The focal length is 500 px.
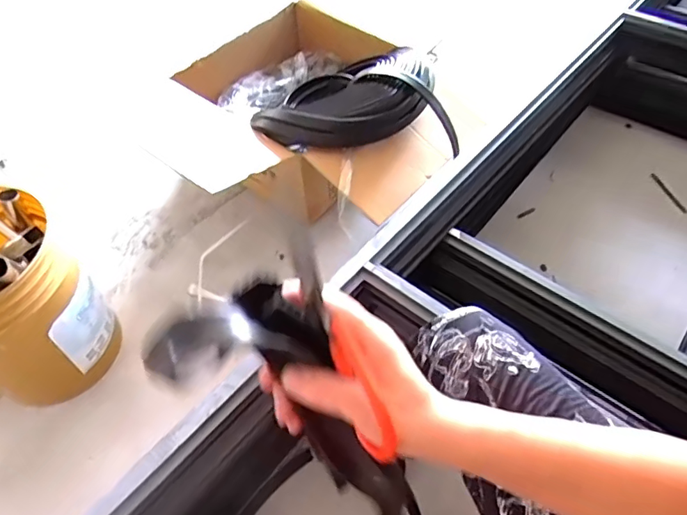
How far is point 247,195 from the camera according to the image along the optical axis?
4.744 feet

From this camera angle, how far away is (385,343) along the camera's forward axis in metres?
0.319

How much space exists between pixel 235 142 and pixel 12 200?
0.451m

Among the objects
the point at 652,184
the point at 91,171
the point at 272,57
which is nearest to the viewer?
the point at 652,184

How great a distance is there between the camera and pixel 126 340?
122.8 cm

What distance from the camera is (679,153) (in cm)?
141.0

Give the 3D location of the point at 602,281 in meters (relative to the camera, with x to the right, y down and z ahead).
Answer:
(0.596, 0.055, 1.149)

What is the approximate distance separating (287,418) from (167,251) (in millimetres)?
1077

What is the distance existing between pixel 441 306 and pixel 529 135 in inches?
18.90

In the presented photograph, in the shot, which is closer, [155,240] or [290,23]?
[155,240]

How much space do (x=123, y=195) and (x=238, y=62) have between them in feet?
2.078

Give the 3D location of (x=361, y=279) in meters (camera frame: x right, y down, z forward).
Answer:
(0.028, 0.034, 0.771)

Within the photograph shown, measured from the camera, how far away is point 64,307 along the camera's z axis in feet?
3.009

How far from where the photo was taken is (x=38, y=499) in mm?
960

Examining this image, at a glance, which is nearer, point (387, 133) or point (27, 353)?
point (27, 353)

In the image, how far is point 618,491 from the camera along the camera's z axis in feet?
1.081

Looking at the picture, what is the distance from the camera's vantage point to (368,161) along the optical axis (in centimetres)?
118.7

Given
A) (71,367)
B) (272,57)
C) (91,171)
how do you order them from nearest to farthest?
(71,367), (91,171), (272,57)

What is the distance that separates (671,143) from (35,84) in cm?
190.8

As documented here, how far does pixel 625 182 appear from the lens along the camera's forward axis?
1372mm

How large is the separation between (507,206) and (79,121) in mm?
1309

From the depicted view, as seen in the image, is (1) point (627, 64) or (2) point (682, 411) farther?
(1) point (627, 64)

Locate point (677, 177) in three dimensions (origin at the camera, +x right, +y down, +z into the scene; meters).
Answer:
(0.910, -0.219, 1.361)
